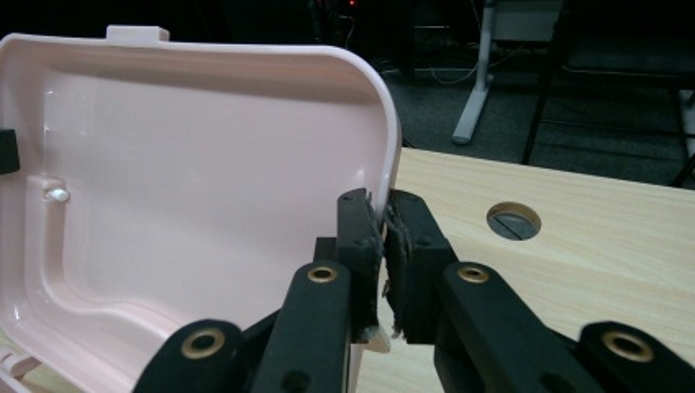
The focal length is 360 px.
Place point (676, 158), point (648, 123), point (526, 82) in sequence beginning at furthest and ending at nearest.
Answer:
point (526, 82) → point (648, 123) → point (676, 158)

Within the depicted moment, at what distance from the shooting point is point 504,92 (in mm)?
1625

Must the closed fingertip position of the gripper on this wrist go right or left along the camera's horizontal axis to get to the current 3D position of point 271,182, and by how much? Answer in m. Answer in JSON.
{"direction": "left", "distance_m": 0.044}

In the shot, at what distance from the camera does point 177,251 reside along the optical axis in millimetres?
187

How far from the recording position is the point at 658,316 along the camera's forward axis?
26.8 cm

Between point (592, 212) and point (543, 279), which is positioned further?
point (592, 212)

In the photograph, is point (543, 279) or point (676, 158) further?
point (676, 158)

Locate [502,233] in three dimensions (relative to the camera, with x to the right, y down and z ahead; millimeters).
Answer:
(152, 35, 345)

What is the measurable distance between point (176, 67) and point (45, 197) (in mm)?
115

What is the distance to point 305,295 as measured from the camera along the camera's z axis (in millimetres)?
65

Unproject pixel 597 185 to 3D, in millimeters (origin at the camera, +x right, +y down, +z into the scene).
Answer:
(260, -12, 365)

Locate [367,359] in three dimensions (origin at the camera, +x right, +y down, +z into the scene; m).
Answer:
(0.017, 0.127, 0.278)

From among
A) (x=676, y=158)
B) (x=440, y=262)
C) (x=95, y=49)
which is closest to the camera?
(x=440, y=262)

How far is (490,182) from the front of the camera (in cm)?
38.9

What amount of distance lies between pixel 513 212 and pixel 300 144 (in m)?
0.289

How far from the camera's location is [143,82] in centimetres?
19.1

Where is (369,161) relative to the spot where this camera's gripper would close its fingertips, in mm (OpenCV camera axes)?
(0, -22, 23)

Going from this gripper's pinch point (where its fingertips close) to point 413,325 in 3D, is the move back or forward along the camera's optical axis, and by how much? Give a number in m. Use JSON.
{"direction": "back", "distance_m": 0.033}

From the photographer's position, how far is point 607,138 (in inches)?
51.68

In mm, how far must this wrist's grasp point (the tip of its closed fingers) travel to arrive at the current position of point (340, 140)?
46

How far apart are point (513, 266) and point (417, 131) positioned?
1.263 meters

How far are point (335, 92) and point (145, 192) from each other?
12.5 cm

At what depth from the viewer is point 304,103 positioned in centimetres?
15.3

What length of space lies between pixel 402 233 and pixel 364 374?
8.85 inches

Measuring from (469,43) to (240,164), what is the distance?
6.557ft

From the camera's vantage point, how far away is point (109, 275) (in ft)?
0.659

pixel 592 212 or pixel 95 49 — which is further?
pixel 592 212
